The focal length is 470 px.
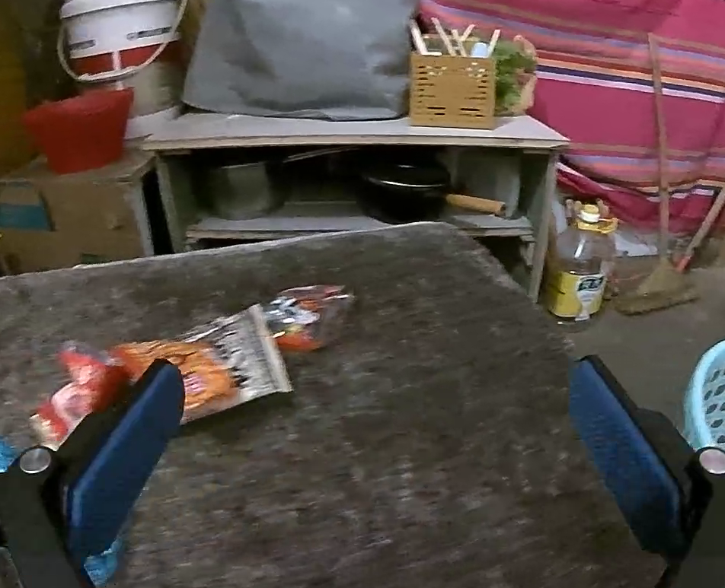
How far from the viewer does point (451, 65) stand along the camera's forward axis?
2.417 ft

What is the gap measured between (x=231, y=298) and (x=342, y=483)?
224 mm

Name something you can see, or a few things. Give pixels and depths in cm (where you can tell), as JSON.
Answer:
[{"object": "orange snack packet", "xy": [214, 368], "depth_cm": 28.5}, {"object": "clear crumpled packet", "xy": [313, 319]}, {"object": "grey table", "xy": [412, 547], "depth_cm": 22.8}]

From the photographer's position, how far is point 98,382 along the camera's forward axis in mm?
256

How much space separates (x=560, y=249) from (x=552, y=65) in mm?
492

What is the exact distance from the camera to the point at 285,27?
74.5 cm

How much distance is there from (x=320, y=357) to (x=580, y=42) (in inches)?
45.27

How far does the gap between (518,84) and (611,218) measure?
438 mm

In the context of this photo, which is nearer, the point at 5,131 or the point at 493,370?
the point at 493,370

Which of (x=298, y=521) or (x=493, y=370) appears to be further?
(x=493, y=370)

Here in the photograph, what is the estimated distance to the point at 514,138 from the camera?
0.756 meters

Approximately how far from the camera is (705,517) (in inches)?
2.08

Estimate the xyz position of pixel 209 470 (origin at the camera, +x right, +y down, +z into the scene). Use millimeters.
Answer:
(-95, 113, 272)

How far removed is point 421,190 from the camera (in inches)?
33.20

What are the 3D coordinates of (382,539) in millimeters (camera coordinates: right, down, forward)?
(10, 136, 233)

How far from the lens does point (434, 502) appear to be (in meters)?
0.253

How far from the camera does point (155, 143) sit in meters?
0.760

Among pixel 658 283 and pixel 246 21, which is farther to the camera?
pixel 658 283
